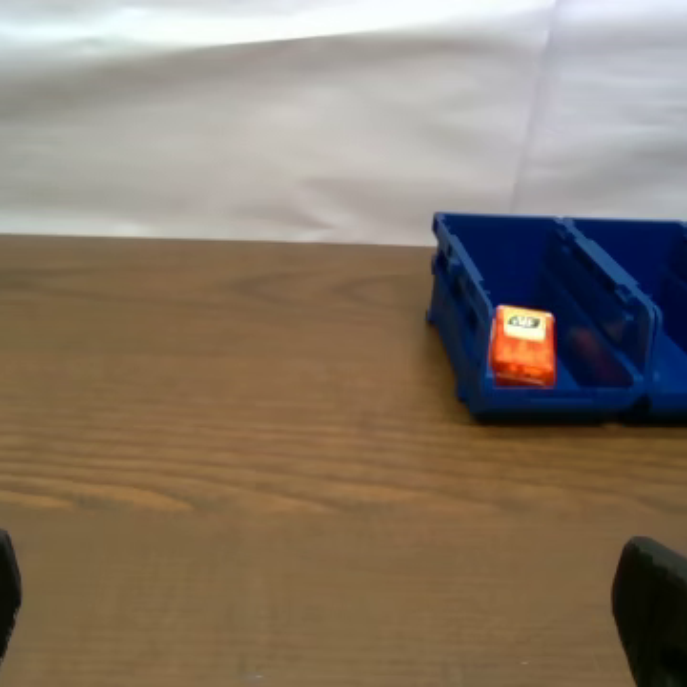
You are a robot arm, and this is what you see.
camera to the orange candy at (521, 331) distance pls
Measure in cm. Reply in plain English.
The orange candy at (521, 331) is at a depth of 39.4 cm.
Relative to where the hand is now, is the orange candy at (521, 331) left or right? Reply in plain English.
Compared with the jaws, the orange candy at (521, 331) is off to the right.
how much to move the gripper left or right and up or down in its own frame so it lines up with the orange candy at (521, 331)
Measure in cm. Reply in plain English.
The sideways and vertical offset from the gripper's axis to the orange candy at (521, 331) is 12.1 cm to the right and 9.4 cm down.
